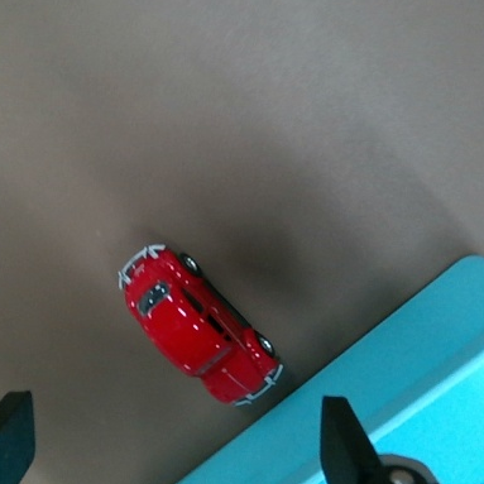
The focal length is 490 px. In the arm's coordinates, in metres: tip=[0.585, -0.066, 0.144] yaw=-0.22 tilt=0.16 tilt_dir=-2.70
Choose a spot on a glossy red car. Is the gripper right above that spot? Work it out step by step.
Glossy red car: pixel (183, 315)
Spot straight below the gripper: (223, 276)
Gap right in the picture ≈ -0.018 m
Gap up in the picture ≈ -0.011 m
Picture right, in the arm's axes = (cos(yaw), sin(yaw)) = (cos(-0.22), sin(-0.22)) = (0.976, -0.218)
Picture up, in the arm's axes = (-sin(yaw), cos(yaw)) = (0.218, 0.976)
Move = gap right × picture right + gap up × picture up = -0.018 × (0.976, -0.218) + (-0.011) × (0.218, 0.976) = (-0.020, -0.007) m
Goal = tip + move = (0.585, -0.066) + (-0.020, -0.007) = (0.565, -0.073) m
Length of the move = √((-0.020)² + (-0.007)²) = 0.021 m
Lined up (within 0.02 m)? 0.021 ≥ 0.02, so no
